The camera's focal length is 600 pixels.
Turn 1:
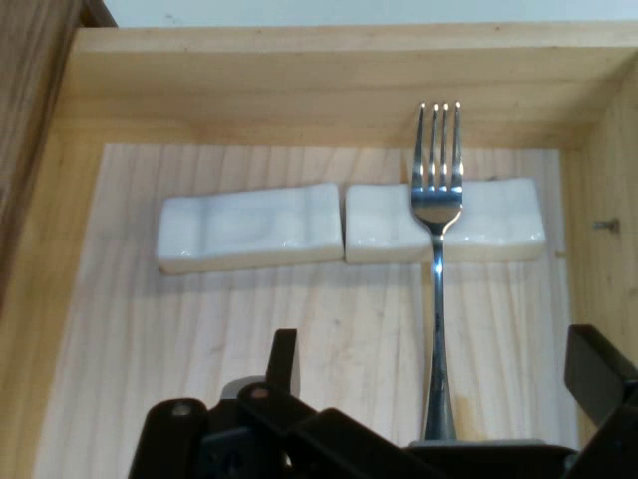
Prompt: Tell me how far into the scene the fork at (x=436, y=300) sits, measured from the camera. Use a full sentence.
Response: The distance between the lens and the fork at (x=436, y=300) is 12.3 inches.

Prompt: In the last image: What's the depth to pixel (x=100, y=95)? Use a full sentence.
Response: Pixel (x=100, y=95) appears at a camera distance of 13.4 inches.

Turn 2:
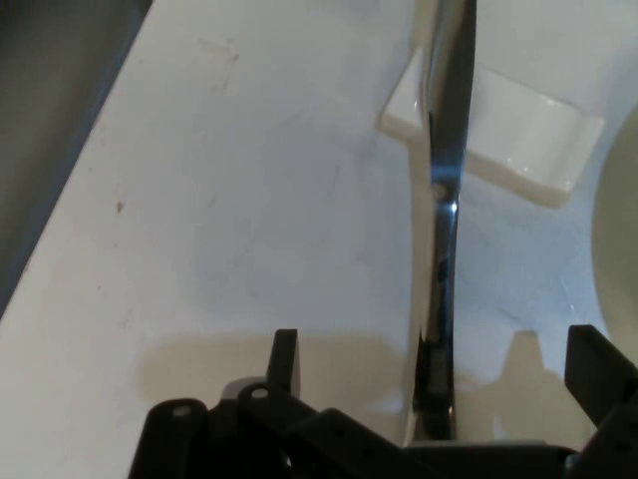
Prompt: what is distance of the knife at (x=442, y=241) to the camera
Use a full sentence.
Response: The distance between the lens and the knife at (x=442, y=241) is 9.0 inches.

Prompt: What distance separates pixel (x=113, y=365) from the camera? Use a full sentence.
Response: Pixel (x=113, y=365) appears at a camera distance of 9.4 inches.

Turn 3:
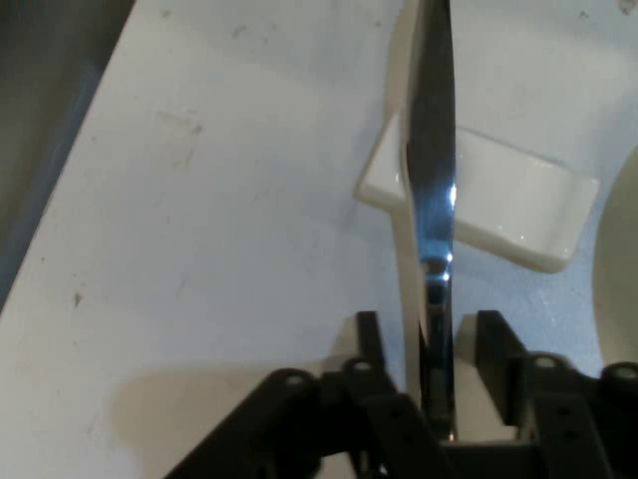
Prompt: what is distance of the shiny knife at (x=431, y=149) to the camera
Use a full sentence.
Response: From the lens, the shiny knife at (x=431, y=149) is about 8.1 inches away.

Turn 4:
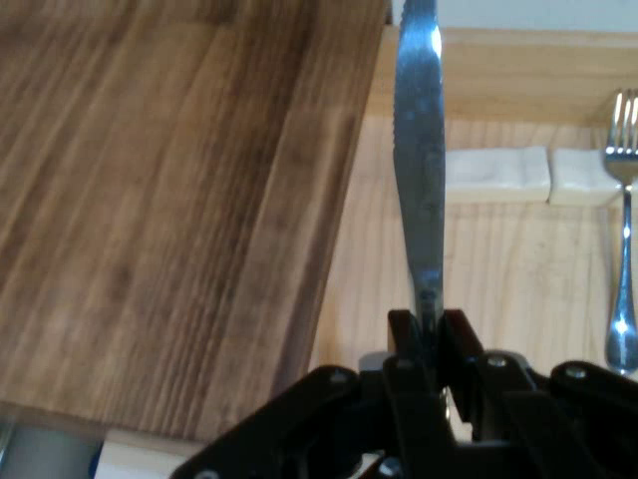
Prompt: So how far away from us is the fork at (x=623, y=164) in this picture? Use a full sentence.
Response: The range from the camera to the fork at (x=623, y=164) is 17.5 inches.

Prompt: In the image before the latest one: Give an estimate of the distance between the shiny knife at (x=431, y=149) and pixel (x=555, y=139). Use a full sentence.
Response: The distance separating the shiny knife at (x=431, y=149) and pixel (x=555, y=139) is roughly 2.0 inches.

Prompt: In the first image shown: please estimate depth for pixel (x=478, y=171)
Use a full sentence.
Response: Pixel (x=478, y=171) sits 14.0 inches from the camera.

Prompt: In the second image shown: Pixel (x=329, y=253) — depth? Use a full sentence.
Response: Measured from the camera, pixel (x=329, y=253) is 9.3 inches away.

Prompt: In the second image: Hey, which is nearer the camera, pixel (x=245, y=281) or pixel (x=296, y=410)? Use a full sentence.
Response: Looking at pixel (x=245, y=281) and pixel (x=296, y=410), what sits nearer the lens is pixel (x=296, y=410).

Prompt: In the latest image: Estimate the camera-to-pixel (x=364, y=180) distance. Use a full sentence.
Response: Along the camera's viewing axis, pixel (x=364, y=180) is 20.0 inches out.

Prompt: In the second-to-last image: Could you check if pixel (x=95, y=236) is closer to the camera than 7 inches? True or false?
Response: False.

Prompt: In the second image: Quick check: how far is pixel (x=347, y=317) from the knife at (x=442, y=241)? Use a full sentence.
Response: As the crow flies, pixel (x=347, y=317) to the knife at (x=442, y=241) is 1.8 inches.

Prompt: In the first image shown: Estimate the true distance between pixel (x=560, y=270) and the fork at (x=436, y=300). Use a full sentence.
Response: The vector from pixel (x=560, y=270) to the fork at (x=436, y=300) has a length of 2.9 inches.

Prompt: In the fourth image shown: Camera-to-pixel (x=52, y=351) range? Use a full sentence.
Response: The distance from the camera to pixel (x=52, y=351) is 14.1 inches.

